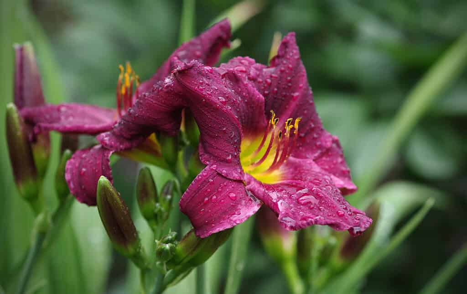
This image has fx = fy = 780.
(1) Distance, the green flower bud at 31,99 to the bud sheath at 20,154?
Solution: About 3.3cm apart.
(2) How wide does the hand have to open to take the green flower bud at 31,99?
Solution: 1.7cm, roughly.
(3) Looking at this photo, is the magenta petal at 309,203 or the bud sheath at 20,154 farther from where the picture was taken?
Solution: The bud sheath lies farther out.
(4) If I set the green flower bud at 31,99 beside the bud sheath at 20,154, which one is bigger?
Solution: The green flower bud, by longest dimension.
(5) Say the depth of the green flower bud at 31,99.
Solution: 44.0cm or so.
